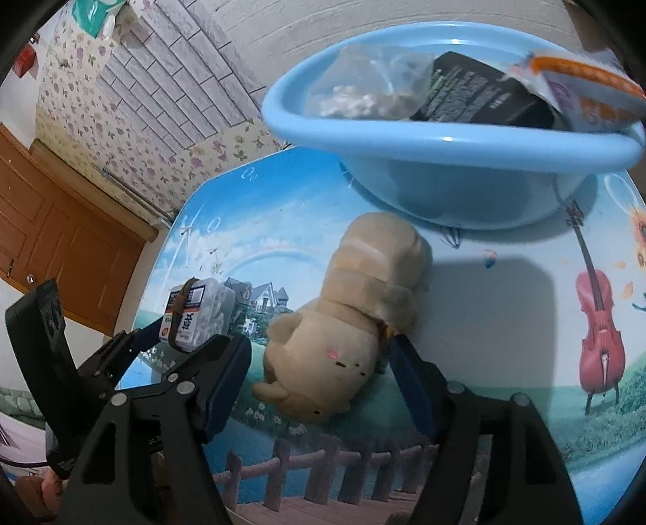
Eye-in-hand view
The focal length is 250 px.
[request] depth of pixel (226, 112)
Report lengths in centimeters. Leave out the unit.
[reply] 67.5
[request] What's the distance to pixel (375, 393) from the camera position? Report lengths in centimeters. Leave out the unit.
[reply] 11.7
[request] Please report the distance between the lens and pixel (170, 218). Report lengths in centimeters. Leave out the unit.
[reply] 119.6
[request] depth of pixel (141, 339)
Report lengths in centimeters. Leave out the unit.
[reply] 17.0
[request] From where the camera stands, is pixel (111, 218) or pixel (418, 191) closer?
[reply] pixel (418, 191)
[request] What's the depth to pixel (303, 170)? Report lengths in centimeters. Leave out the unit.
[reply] 23.6
